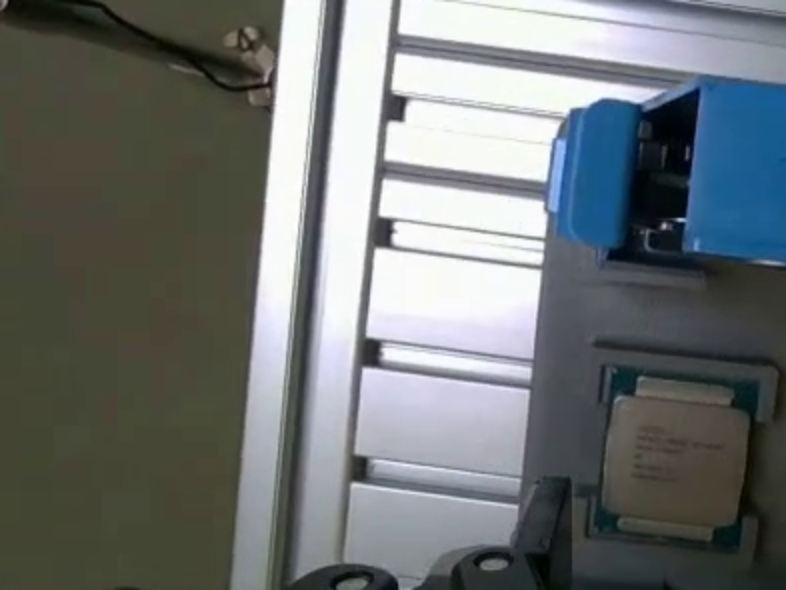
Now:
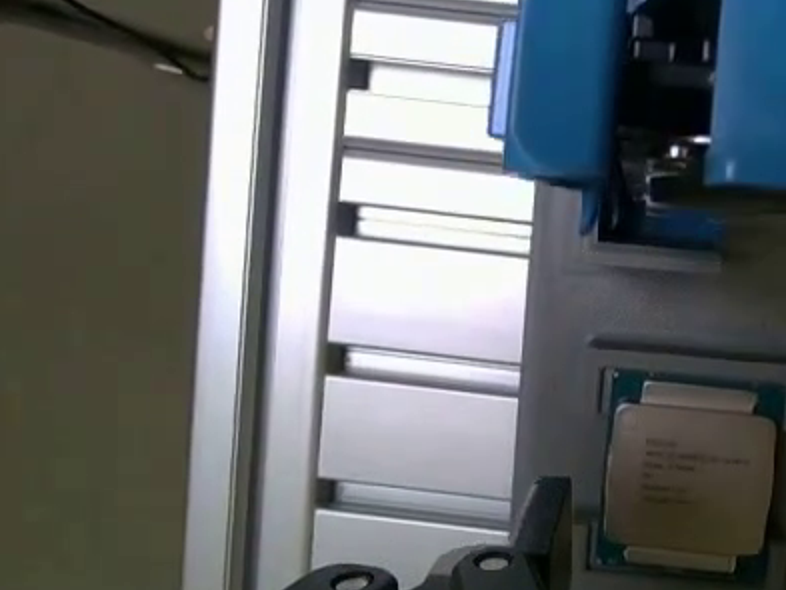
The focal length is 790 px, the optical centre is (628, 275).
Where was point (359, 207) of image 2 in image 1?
[394, 221]
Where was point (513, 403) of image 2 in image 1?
[525, 394]
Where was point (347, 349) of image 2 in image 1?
[381, 344]
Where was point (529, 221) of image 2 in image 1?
[542, 237]
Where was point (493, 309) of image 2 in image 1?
[509, 311]
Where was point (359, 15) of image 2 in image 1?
[399, 57]
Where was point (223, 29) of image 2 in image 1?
[281, 67]
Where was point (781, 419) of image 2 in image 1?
[754, 411]
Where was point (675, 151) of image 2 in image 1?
[664, 225]
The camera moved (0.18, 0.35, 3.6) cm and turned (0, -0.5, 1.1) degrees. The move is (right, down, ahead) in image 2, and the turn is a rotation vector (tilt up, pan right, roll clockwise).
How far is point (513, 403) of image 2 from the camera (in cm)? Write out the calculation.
In image 1: (525, 394)
Lens distortion: small
Without the rotation = (525, 394) rotated by (0, 0.5, -1.1) degrees = (534, 396)
Disparity in x = 534 - 513 = 21 px
Pixels from centre = 534 - 628 = -94 px
Depth = (focal length * move right - pixels from centre * move ahead) / disparity = (790 * 0.18 - (-94) * 3.6) / 21 = (142.2 - (-338.4)) / 21 = 480.6 / 21 = 22.9 cm
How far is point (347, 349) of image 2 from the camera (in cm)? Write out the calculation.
In image 1: (381, 344)
Lens distortion: small
Without the rotation = (381, 344) rotated by (0, 0.5, -1.1) degrees = (390, 348)
Disparity in x = 390 - 347 = 43 px
Pixels from centre = 390 - 628 = -238 px
Depth = (focal length * move right - pixels from centre * move ahead) / disparity = (790 * 0.18 - (-238) * 3.6) / 43 = (142.2 - (-856.8)) / 43 = 999 / 43 = 23.2 cm
